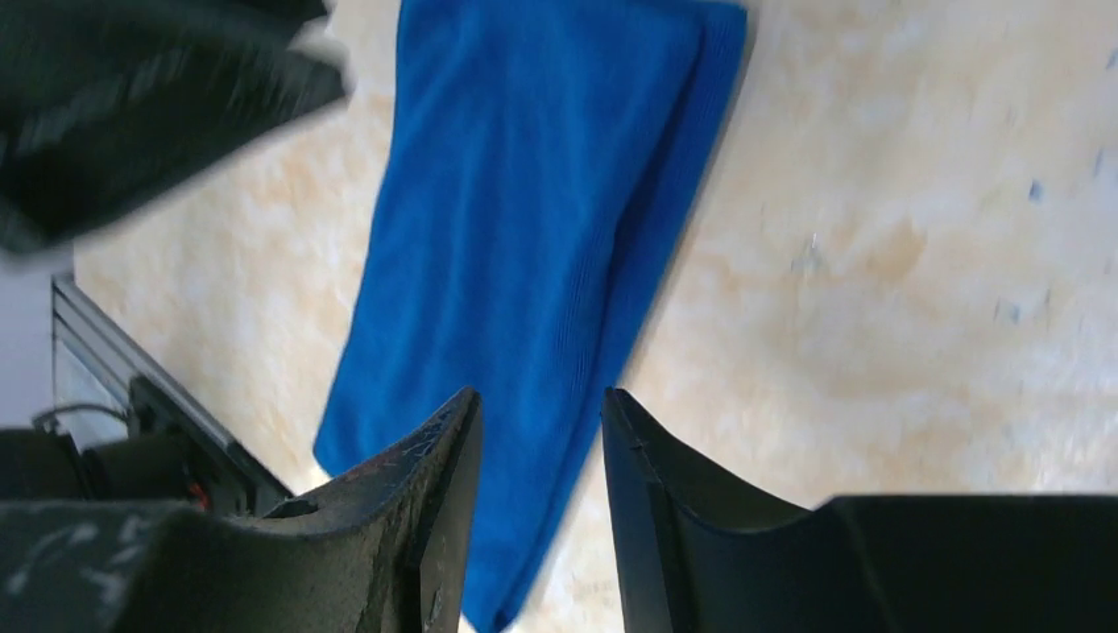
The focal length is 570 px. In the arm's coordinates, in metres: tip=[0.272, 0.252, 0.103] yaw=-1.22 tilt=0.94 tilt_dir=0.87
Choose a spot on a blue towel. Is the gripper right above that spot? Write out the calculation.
Blue towel: at (564, 92)
Going straight down, the gripper lands at: (676, 356)
Gap right in the image ≈ -0.045 m
Gap up in the image ≈ 0.104 m
Image right, in the arm's axes = (cos(yaw), sin(yaw)) = (cos(-1.22), sin(-1.22)) = (0.344, -0.939)
Image up, in the arm's axes = (-sin(yaw), cos(yaw)) = (0.939, 0.344)
Move = gap right * image right + gap up * image up = -0.045 * (0.344, -0.939) + 0.104 * (0.939, 0.344) = (0.082, 0.078) m
New position = tip + move = (0.272, 0.252) + (0.082, 0.078) = (0.354, 0.330) m
Length of the move = sqrt(0.082^2 + 0.078^2) = 0.113 m
Lined up (within 0.02 m)? 0.113 >= 0.02, so no
